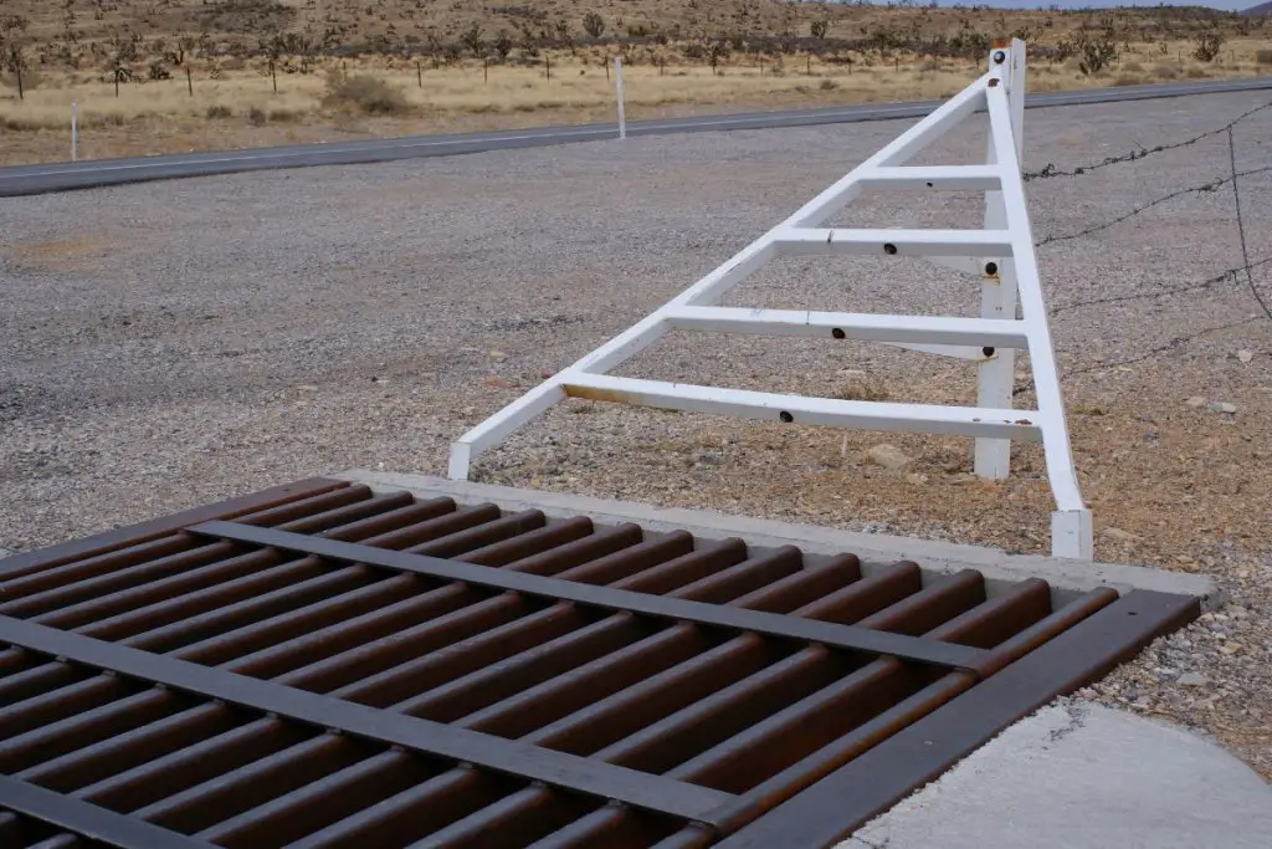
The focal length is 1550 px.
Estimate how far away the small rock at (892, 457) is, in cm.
624.2
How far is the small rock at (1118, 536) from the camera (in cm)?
499.6
